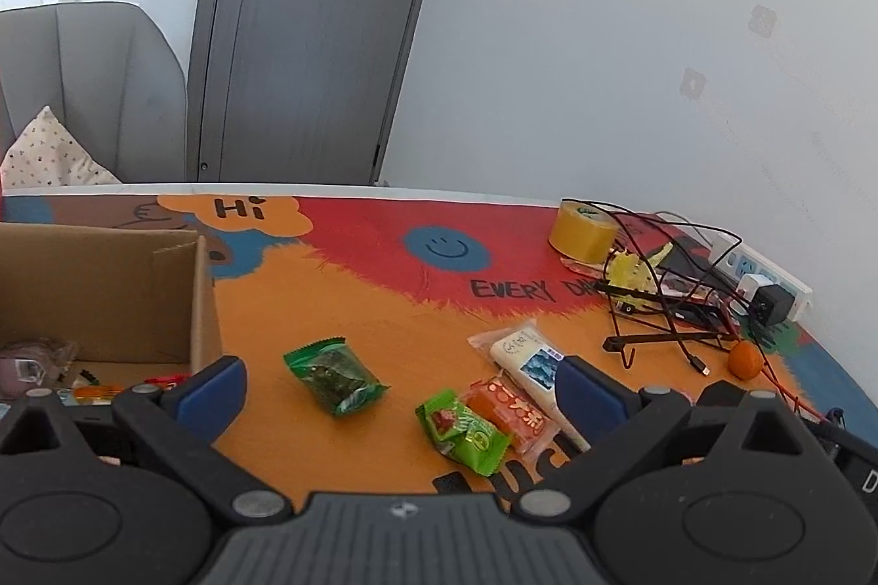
Prompt: If the robot picked up the long white bar, which horizontal direction would it need to carry it to reach the dark green packet at pixel column 336, row 383?
Options: left | right
Response: left

Prompt: Suppose the long white bar doesn't move. Would the cardboard box at pixel column 198, row 304 have to travel farther from the camera or closer to the camera to reach it?
Options: closer | farther
Response: farther

Prompt: Looking at the cardboard box at pixel column 198, row 304, would the orange packet at pixel column 513, row 412 have to come closer to the camera or go farther from it to end up there?
Options: closer | farther
Response: closer

Prompt: in the photo, does the orange packet at pixel column 513, row 412 have to go down or up to get to the cardboard box at pixel column 198, row 304?
Options: down | up
Response: up

Prompt: So the gripper opens to 2 cm. Is the dark green packet at pixel column 336, row 383 narrow enough for it?
Options: No | Yes
Response: No

